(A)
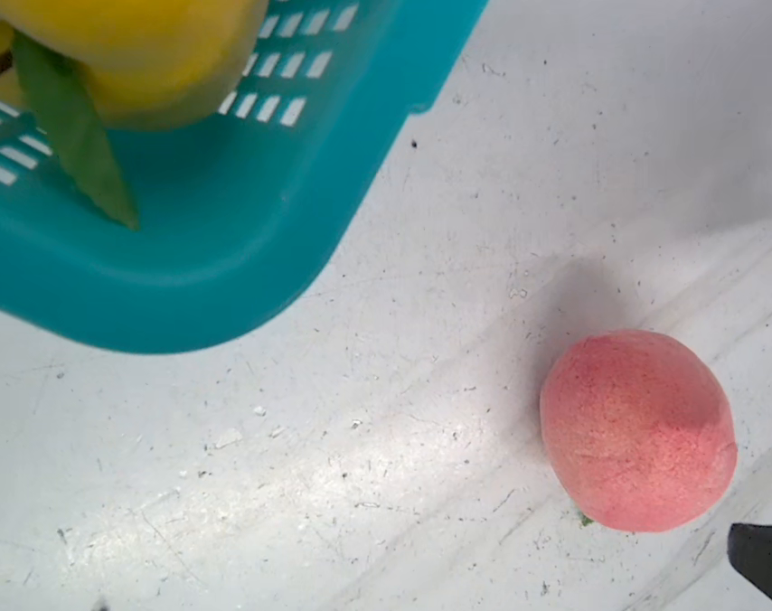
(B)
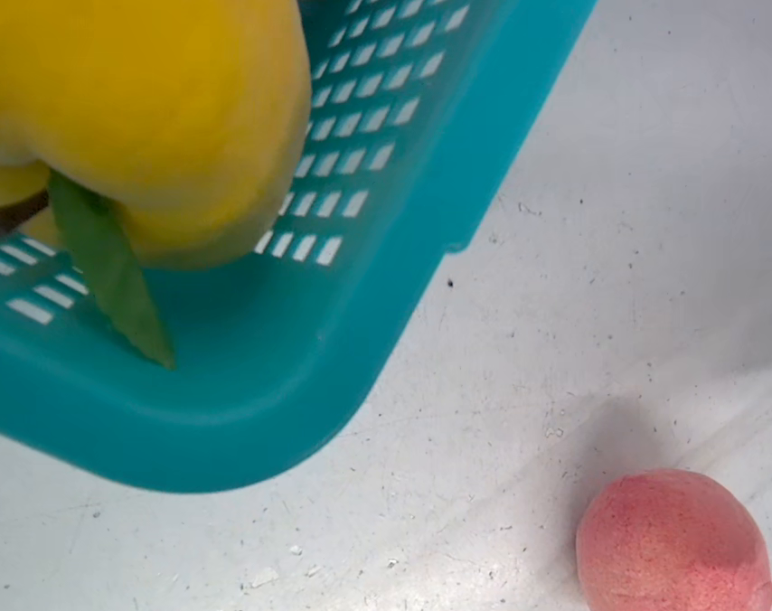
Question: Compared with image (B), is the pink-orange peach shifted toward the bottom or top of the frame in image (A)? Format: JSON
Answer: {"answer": "top"}

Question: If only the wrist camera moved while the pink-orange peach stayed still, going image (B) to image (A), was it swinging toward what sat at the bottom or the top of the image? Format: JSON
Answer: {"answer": "the bottom"}

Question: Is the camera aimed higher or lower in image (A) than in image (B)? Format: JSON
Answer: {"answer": "lower"}

